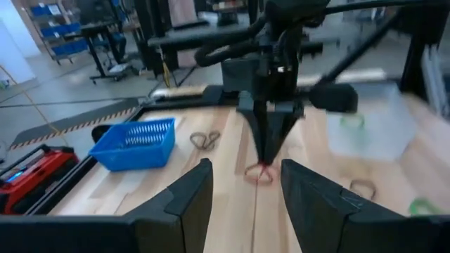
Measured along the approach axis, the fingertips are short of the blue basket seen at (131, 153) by 290 millimeters.
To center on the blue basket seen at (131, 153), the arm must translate left.
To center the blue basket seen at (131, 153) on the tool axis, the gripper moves 191 millimeters left and 135 millimeters down.
